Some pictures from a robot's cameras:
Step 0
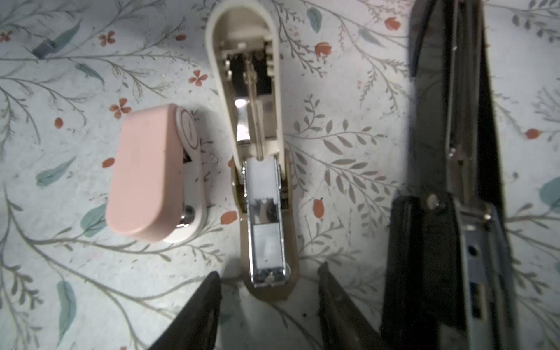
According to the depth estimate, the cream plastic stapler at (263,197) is 9.1cm from the camera.
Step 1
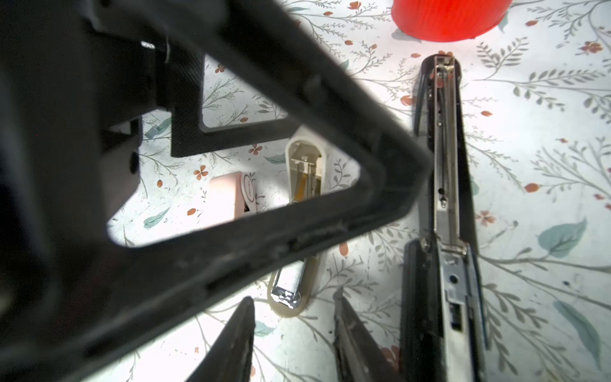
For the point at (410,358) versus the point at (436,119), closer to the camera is the point at (410,358).
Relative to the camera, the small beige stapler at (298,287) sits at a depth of 13.0cm.
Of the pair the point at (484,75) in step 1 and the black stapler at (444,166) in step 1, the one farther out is the point at (484,75) in step 1.
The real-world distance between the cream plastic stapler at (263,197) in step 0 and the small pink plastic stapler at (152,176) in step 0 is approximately 4.7cm.
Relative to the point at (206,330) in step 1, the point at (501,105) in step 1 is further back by 2.6cm.
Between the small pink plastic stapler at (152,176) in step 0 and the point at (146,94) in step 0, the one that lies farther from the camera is the point at (146,94) in step 0.
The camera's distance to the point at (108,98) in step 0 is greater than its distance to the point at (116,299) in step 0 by 3.4cm.
